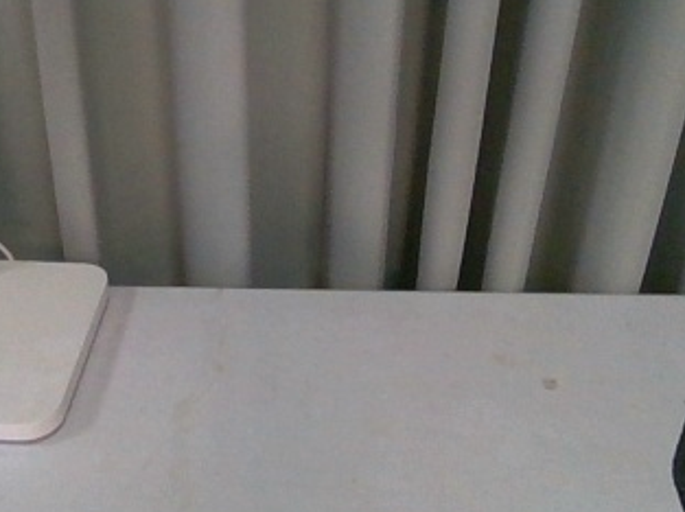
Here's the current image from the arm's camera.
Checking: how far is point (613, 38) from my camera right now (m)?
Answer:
around 0.559 metres
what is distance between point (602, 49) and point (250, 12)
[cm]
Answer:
around 22.3 centimetres
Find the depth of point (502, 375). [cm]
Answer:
around 54.1 centimetres
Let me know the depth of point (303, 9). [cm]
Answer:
around 56.2 centimetres
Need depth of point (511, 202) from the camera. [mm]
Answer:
around 600 millimetres
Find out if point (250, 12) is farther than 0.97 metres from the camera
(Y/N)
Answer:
N
